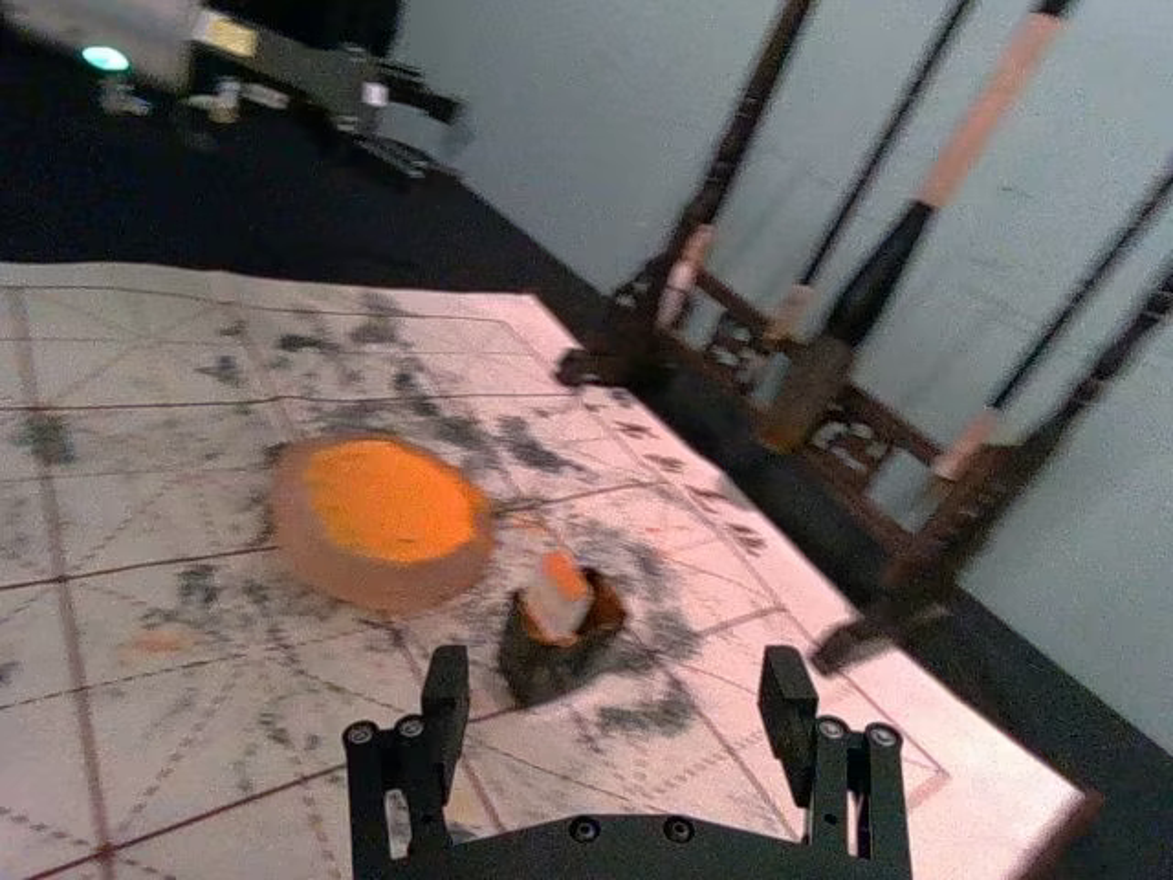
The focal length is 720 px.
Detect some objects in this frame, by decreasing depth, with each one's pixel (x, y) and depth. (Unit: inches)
dark wooden rack: [856, 435]; 15.0 in
brush with wooden handle: [822, 369]; 14.3 in
round orange dish: [372, 521]; 11.5 in

